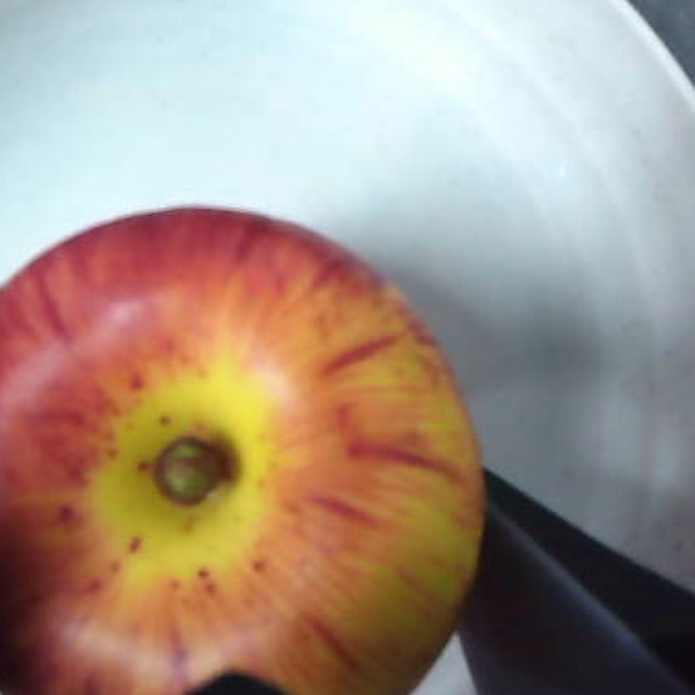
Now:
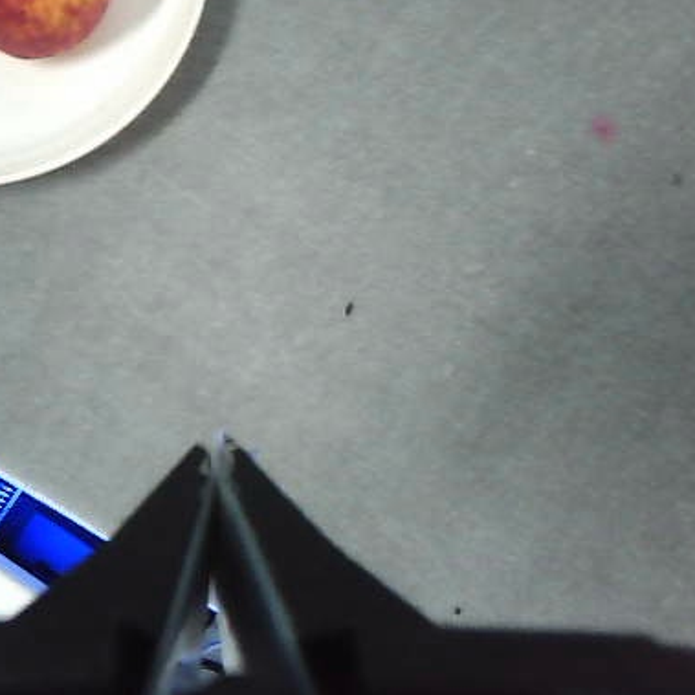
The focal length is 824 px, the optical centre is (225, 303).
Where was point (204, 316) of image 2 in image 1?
out of view
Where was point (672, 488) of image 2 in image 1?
out of view
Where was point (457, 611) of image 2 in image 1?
out of view
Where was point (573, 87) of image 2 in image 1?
out of view
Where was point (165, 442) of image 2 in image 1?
out of view
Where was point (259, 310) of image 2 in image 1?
out of view
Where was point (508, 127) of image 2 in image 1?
out of view
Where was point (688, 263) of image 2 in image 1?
out of view
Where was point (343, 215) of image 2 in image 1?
out of view
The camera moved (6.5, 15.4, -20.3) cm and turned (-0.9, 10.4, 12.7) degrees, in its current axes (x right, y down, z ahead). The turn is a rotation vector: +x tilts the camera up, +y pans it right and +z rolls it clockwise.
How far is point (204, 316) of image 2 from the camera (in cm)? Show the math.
Match in image 1: out of view, so can't triangulate
Estimated depth ≈ 34.1 cm
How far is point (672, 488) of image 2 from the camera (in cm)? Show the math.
Match in image 1: out of view, so can't triangulate
Estimated depth ≈ 33.4 cm
